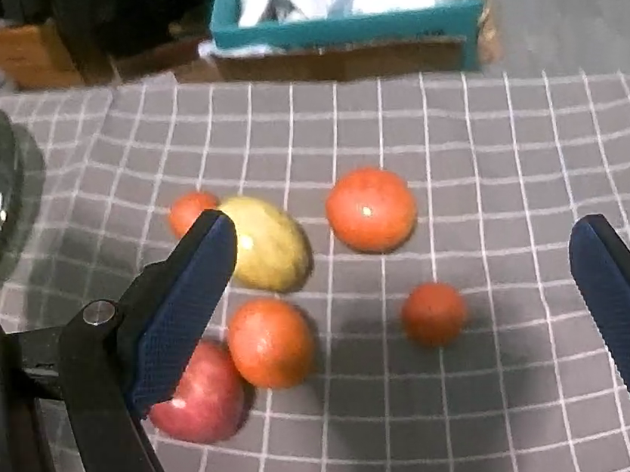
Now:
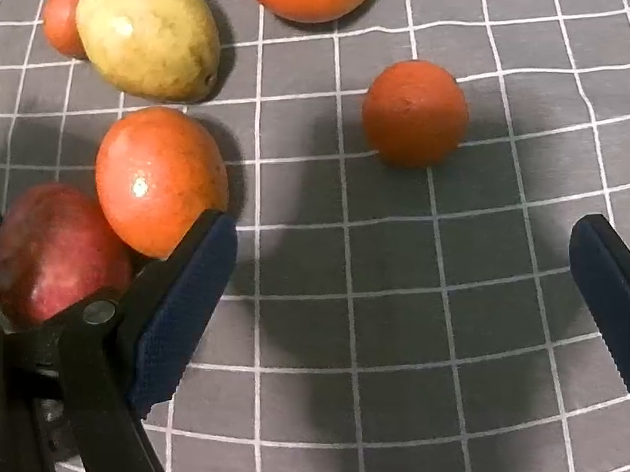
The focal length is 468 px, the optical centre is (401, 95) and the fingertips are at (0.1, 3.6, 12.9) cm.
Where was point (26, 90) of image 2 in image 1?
[144, 259]
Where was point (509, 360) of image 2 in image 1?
[486, 461]
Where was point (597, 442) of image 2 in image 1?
out of view
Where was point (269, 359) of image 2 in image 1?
[332, 454]
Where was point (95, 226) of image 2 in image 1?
[225, 365]
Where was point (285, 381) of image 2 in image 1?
[342, 468]
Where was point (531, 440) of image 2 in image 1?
out of view
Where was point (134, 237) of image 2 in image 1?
[255, 375]
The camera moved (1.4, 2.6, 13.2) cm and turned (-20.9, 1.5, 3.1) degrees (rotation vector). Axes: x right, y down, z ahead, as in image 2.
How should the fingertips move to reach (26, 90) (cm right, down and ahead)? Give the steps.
In image 1: (144, 259)
Lens distortion: too large to triangulate
Depth ≈ 21.8 cm
Right of the camera ≈ -23.1 cm
Down from the camera ≈ -0.3 cm
Offset = (right, down, depth) − fingertips = (-23.1, -0.3, 21.8) − (0.1, 3.6, 12.9) = (-23.2, -3.9, 8.9) cm
Would closing now pinch that exact spot? no
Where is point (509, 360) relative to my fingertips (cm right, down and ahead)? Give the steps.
In image 1: (486, 461)
Lens distortion: too large to triangulate
Depth ≈ 16.5 cm
Right of the camera ≈ 4.4 cm
Down from the camera ≈ 10.8 cm
Offset = (right, down, depth) − fingertips = (4.4, 10.8, 16.5) − (0.1, 3.6, 12.9) = (4.3, 7.2, 3.6) cm
Would closing now pinch that exact spot? no
